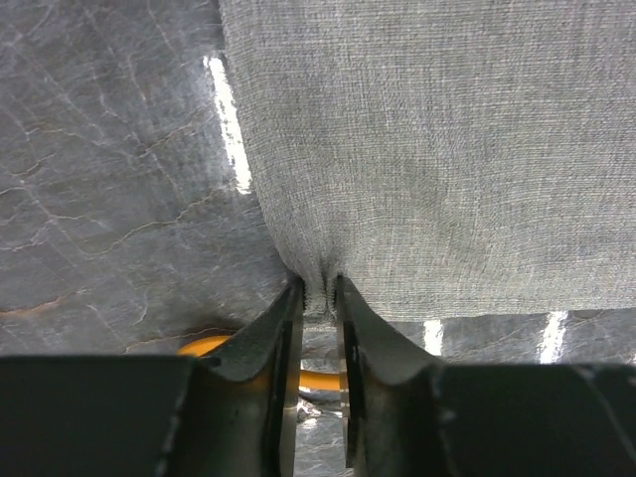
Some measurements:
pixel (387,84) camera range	12 cm
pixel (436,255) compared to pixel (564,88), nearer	pixel (564,88)
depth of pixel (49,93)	12 cm
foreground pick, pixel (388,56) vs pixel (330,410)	pixel (388,56)
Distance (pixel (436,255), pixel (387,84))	6 cm
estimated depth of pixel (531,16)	11 cm
